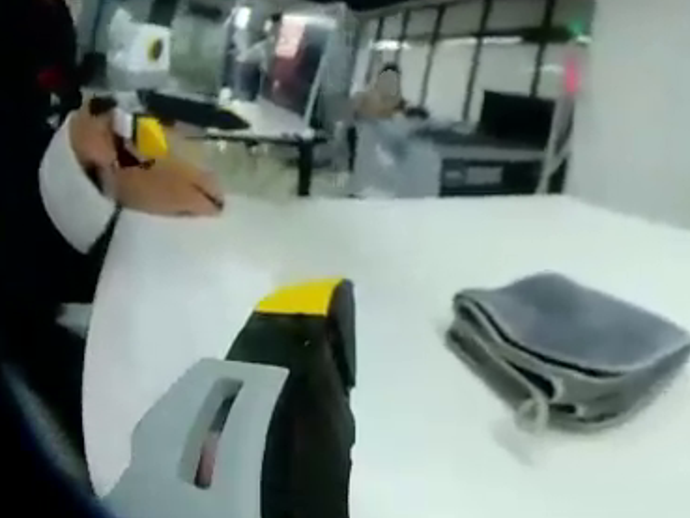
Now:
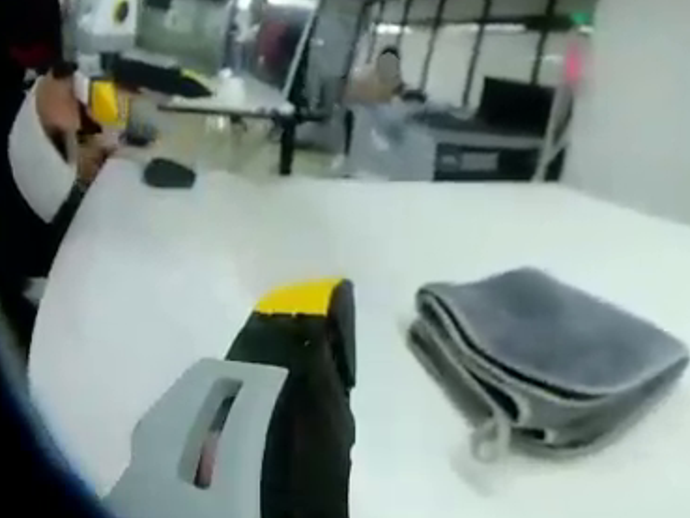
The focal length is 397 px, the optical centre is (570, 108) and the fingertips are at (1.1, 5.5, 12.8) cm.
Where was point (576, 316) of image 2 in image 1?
[594, 311]
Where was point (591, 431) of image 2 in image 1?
[615, 405]
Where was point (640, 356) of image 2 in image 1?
[651, 341]
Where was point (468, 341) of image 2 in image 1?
[504, 335]
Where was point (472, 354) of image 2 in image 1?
[508, 346]
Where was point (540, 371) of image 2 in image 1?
[569, 356]
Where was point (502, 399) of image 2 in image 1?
[538, 380]
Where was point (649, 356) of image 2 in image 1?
[658, 341]
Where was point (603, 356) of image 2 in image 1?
[619, 341]
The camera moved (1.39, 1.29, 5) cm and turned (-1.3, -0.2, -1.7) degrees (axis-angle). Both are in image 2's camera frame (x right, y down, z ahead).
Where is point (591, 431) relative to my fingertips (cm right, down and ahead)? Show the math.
Same point in image 1: (615, 405)
Lens distortion: too large to triangulate
Depth: about 20.0 cm
Right of the camera: about 1.4 cm
Down from the camera: about 21.5 cm
From the fingertips = (right, down, depth) - fingertips = (1.4, 21.5, 20.0) - (1.1, 5.5, 12.8) = (0.3, 16.0, 7.2) cm
Would the fingertips close on that exact spot? no
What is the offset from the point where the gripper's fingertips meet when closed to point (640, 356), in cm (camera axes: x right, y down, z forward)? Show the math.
Same point in image 1: (651, 341)
Lens distortion: significant, but it mostly cancels in the depth
With the camera's turn undone = (651, 341) rotated by (1.3, 0.2, 1.7) degrees = (645, 331)
Disparity in y = 331 - 356 = -25 px
Pixels from centre = 331 - 108 = 223 px
Depth = (focal length * move down - pixels from centre * move ahead) / disparity = (397 * 1.29 - 223 * 5) / (-25) = (512.13 - 1115) / (-25) = -602.87 / (-25) = 24.1 cm
Right of the camera: about 5.1 cm
Down from the camera: about 17.7 cm
From the fingertips = (right, down, depth) - fingertips = (5.1, 17.7, 24.1) - (1.1, 5.5, 12.8) = (4.0, 12.2, 11.3) cm
Would the fingertips close on that exact spot? no
